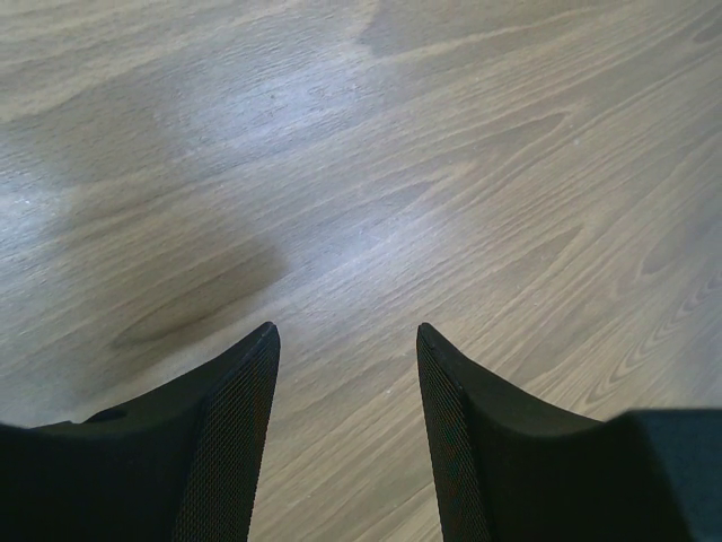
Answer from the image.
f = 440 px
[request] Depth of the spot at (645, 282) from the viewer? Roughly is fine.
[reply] 0.34 metres
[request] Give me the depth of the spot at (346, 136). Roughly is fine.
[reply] 0.19 metres
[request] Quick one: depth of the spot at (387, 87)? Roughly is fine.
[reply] 0.20 metres
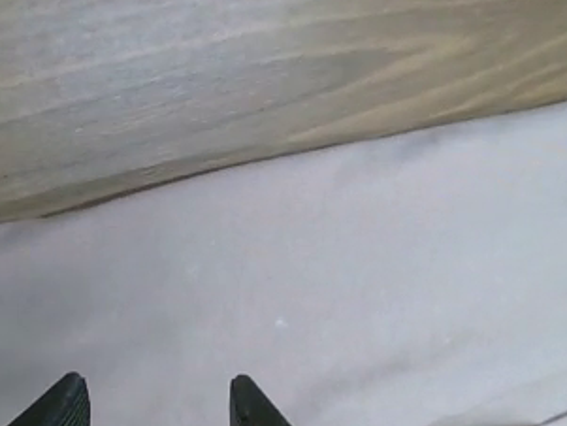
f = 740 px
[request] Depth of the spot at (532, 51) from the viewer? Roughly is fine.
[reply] 0.25 metres
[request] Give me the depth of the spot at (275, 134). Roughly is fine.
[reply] 0.20 metres
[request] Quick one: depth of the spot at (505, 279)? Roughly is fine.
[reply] 0.26 metres
